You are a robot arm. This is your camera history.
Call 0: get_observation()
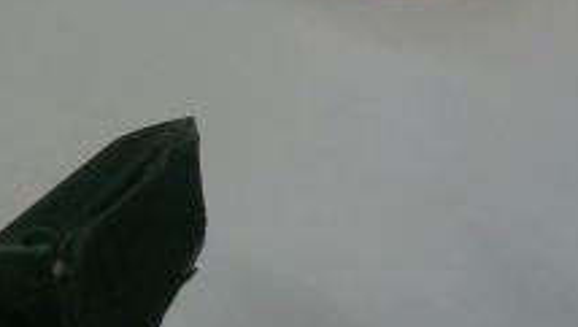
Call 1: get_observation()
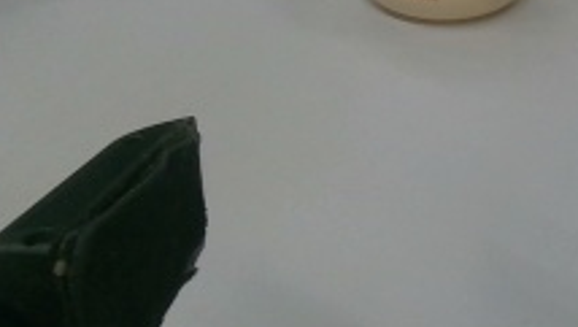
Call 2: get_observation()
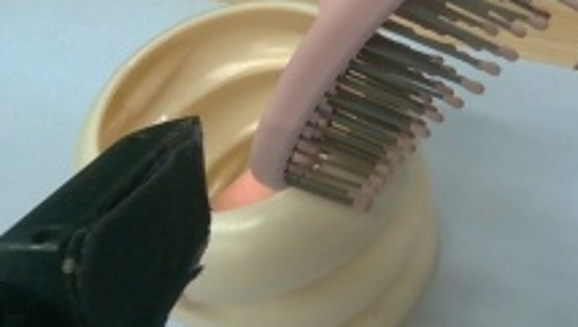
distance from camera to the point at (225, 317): 17.5 cm.
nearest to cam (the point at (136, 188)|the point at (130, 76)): The point at (136, 188).
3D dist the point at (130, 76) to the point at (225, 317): 7.9 cm.
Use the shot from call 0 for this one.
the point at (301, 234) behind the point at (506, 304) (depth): 2.9 cm.
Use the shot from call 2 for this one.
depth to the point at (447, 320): 21.6 cm.
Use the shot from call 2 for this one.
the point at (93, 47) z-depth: 37.1 cm.
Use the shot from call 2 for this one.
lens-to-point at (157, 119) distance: 21.0 cm.
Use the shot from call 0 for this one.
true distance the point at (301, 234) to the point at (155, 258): 11.9 cm.
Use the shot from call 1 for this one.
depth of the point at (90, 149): 27.5 cm.
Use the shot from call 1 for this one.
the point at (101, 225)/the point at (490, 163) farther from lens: The point at (490, 163).
